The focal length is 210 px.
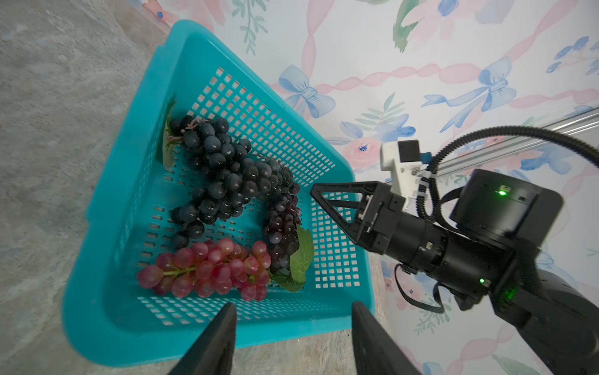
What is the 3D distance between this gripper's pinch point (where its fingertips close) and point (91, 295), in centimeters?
9.8

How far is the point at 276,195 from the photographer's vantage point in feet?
1.082

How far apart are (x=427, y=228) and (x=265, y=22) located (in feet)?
1.189

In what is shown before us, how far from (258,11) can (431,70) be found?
34.0cm

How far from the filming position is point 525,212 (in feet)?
0.617

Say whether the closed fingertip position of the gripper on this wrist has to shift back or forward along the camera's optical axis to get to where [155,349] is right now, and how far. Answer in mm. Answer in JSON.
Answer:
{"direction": "forward", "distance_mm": 17}

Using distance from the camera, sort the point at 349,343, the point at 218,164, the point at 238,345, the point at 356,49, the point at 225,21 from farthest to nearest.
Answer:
the point at 349,343, the point at 356,49, the point at 225,21, the point at 218,164, the point at 238,345

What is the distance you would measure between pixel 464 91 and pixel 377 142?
0.204 meters

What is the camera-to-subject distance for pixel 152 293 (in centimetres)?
18.6

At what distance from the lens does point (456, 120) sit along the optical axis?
0.529 m

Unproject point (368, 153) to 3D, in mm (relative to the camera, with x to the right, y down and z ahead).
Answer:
(219, -107, 628)

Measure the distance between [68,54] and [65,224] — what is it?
0.160 metres

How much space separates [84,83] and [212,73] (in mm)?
124

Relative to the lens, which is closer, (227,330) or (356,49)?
(227,330)

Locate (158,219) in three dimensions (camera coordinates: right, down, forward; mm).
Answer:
(-144, 27, 222)

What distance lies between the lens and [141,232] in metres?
0.206

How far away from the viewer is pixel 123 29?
25.6 centimetres

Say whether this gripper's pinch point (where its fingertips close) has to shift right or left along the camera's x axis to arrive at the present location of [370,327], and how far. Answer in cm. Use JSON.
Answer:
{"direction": "right", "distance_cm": 2.7}

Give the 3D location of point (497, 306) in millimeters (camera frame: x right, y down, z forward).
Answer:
(185, 98, 191)

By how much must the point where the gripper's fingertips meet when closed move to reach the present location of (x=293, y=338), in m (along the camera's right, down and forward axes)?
(-0.002, 0.072, 0.092)

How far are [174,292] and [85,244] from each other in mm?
105

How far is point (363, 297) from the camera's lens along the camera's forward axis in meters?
0.326

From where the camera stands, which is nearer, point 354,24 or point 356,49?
point 354,24

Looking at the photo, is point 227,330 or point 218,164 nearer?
point 227,330

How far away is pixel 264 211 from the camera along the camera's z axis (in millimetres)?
341

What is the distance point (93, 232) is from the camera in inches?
4.21

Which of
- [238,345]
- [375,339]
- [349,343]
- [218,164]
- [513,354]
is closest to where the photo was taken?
[375,339]
